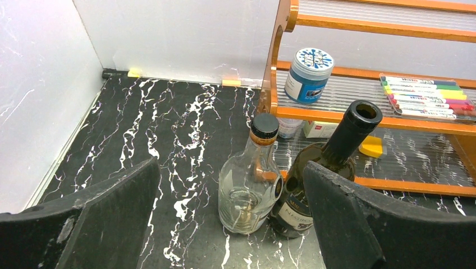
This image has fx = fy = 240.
Question: Would turning the camera left swing it away from or toward the blue-lidded jar?
Answer: away from

Question: For the longest reach from an image edge to the blue-lidded jar, should the arm enter from the left or right edge?
Answer: left

Question: To approach the small box near column 317, row 129, should a gripper at the image's centre head left or right in the picture?
Answer: right

